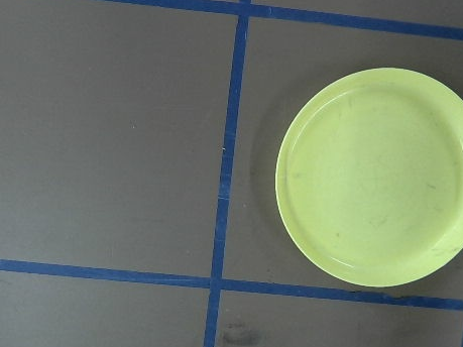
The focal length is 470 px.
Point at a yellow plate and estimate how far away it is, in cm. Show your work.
Location: (383, 176)
Edges: (382, 69), (382, 285)
Span in pixels = 285 - 69 = 216 px
Real span ≈ 18.4 cm
Depth = focal length * real span / span in pixels = 470 * 18.4 / 216 = 40.0 cm
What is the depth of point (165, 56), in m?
0.393
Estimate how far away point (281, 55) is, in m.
0.396
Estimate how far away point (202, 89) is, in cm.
39.6
